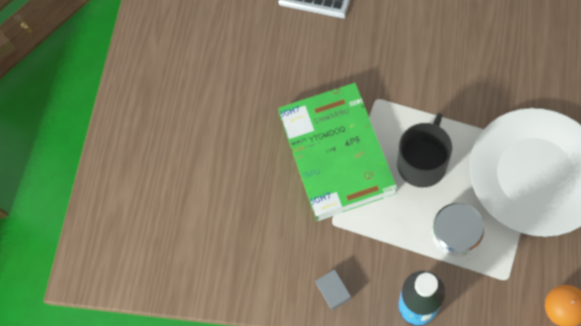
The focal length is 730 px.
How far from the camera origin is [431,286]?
999mm

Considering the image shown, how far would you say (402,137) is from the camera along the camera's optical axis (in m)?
1.20

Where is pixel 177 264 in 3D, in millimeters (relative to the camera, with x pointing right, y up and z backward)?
(-190, -172, -1242)

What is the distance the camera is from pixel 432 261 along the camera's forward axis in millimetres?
1200

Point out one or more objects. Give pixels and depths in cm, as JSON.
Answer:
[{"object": "plate", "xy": [538, 172], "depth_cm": 123.0}, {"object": "bottle", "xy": [421, 298], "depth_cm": 102.1}, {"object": "block", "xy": [332, 289], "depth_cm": 117.5}, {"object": "can", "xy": [457, 229], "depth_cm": 117.8}]

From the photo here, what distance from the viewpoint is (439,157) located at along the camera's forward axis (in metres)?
1.26

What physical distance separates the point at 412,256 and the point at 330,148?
23.1 cm

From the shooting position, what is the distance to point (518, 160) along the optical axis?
124.1cm

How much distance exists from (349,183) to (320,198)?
5.6cm

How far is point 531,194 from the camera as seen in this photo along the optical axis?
121.8 cm

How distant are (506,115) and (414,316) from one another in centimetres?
40.7

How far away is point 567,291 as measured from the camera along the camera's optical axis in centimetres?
110.5

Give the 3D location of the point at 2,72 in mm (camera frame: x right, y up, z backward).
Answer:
(-938, 295, -2423)

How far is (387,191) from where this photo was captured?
3.995ft
